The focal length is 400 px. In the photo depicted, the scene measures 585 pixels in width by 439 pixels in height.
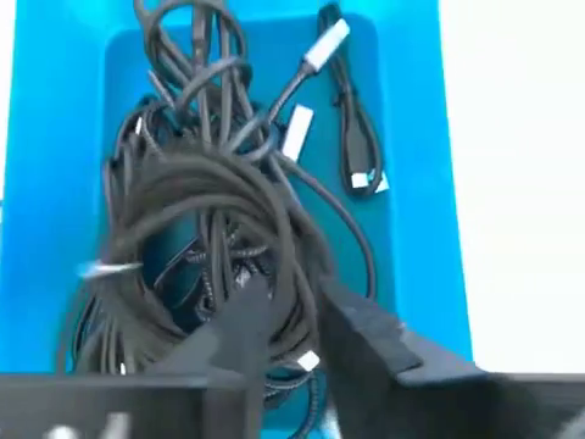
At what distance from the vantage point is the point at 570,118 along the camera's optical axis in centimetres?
23.0

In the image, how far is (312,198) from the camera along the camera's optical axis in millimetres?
218

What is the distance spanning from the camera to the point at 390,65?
22.5cm

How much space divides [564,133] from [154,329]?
9.38 inches

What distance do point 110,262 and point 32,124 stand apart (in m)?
0.074

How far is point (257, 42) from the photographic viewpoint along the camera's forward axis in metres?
0.236

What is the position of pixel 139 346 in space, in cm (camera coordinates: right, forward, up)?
(-6.8, 17.0, -5.7)

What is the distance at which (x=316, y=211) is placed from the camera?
0.713 feet

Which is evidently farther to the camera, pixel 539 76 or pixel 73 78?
pixel 539 76

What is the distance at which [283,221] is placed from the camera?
0.153 meters

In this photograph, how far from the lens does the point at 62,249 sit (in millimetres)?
186

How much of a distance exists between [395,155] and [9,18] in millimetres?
258

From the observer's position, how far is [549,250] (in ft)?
0.722

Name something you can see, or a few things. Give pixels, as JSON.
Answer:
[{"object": "black coil", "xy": [200, 226]}]

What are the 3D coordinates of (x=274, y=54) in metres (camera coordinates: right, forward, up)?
(-0.011, 0.234, 0.098)

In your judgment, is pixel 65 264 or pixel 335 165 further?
pixel 335 165

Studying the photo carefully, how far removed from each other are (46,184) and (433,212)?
0.596ft
